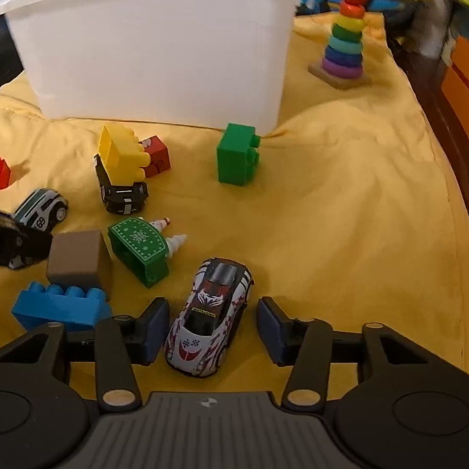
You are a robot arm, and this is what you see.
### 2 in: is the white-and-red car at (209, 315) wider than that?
Nope.

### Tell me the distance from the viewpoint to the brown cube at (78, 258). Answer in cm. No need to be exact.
15

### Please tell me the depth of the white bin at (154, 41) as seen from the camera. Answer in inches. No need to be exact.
8

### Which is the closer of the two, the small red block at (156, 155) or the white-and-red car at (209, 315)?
white-and-red car

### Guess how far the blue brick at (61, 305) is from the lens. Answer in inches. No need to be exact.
5

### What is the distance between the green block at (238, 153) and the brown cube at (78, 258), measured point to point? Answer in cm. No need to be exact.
12

